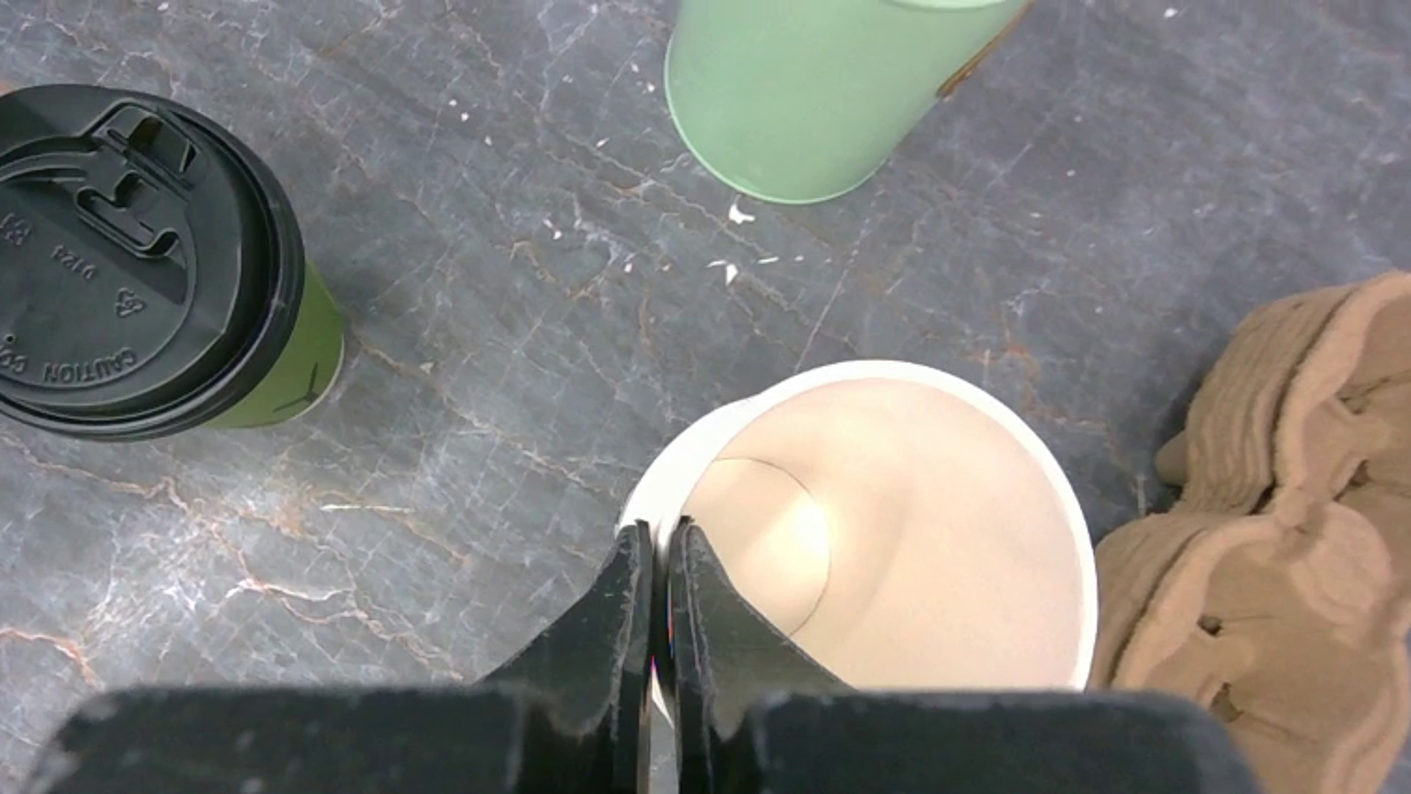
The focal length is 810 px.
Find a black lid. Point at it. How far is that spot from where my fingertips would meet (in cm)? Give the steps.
Where the fingertips would meet: at (663, 542), depth ≈ 15.0 cm
Black lid: at (101, 241), depth ≈ 19.6 cm
Ahead = object depth - fingertip depth = 19.6 - 15.0 = 4.6 cm
Right of the fingertips ≈ -13.8 cm
Down from the fingertips ≈ -6.8 cm
Total distance = √(ahead² + right² + down²) = √(4.6² + (-13.8)² + (-6.8)²) = 16.1 cm
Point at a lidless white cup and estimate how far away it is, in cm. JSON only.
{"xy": [871, 486], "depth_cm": 19.2}
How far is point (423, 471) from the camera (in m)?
0.314
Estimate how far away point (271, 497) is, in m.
0.306
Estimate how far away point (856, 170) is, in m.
0.322
